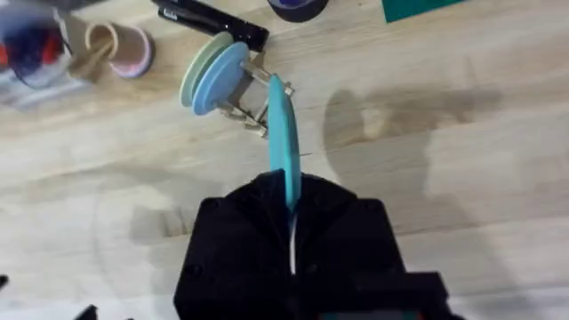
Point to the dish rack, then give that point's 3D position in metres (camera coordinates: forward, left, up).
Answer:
[252, 105], at (0.494, 0.055, 0.076)

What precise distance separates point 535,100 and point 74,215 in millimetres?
732

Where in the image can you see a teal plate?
(280, 133)

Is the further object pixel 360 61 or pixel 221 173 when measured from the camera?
pixel 221 173

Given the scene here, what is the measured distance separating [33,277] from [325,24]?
681 mm

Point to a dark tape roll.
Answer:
[298,4]

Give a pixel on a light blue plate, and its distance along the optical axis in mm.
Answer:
(219, 79), 400 mm

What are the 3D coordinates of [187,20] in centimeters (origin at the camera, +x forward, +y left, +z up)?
(50.2, 15.7, 20.8)

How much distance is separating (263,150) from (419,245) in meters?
0.257

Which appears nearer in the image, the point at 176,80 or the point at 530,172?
the point at 530,172

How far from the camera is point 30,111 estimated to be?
59.2 centimetres

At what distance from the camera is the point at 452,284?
434mm

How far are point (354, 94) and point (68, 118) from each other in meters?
0.494

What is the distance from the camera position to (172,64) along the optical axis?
1.726ft

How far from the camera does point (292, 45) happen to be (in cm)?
48.1

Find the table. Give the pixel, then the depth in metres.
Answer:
[462,178], 0.430 metres

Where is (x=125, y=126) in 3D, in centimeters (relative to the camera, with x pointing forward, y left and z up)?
(54.7, 27.4, 4.8)

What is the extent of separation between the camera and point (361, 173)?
460 mm

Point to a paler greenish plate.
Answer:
(197, 68)

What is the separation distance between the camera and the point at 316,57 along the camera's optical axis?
473 mm

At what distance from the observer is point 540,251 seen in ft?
1.343

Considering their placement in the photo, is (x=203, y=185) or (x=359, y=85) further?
(x=203, y=185)

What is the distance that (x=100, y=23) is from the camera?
47.1cm
